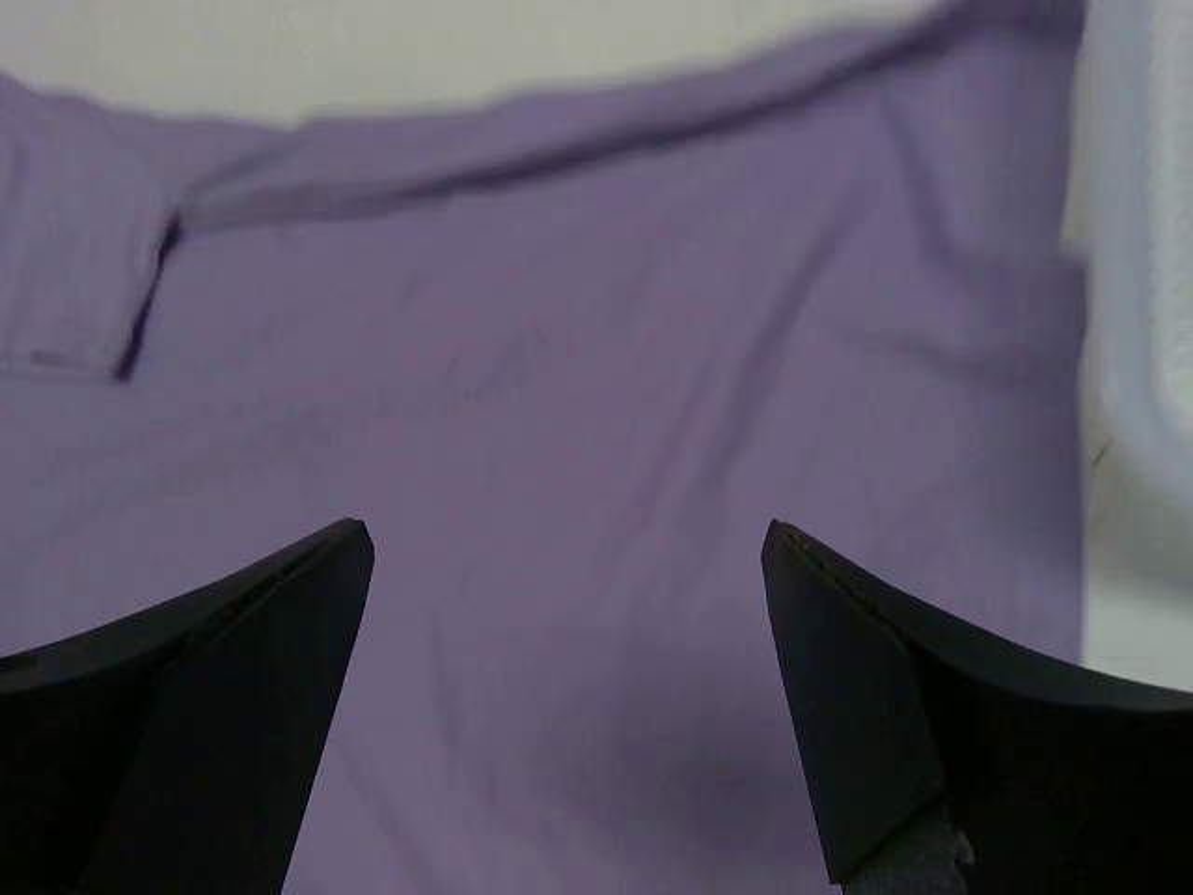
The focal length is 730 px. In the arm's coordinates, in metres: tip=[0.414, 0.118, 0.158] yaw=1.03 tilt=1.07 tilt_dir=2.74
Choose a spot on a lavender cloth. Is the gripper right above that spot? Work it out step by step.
Lavender cloth: at (562, 336)
Spot straight below the gripper: (669, 562)
Gap right in the image ≈ -0.045 m
Gap up in the image ≈ 0.094 m
Image right, in the arm's axes = (cos(yaw), sin(yaw)) = (cos(1.03), sin(1.03)) = (0.515, 0.857)
Image up, in the arm's axes = (-sin(yaw), cos(yaw)) = (-0.857, 0.515)
Move = gap right × image right + gap up × image up = -0.045 × (0.515, 0.857) + 0.094 × (-0.857, 0.515) = (-0.104, 0.010) m
Target = tip + move = (0.414, 0.118) + (-0.104, 0.010) = (0.310, 0.128) m
Length of the move = √((-0.104)² + 0.010²) = 0.104 m
Lined up (within 0.02 m)? 0.104 ≥ 0.02, so no
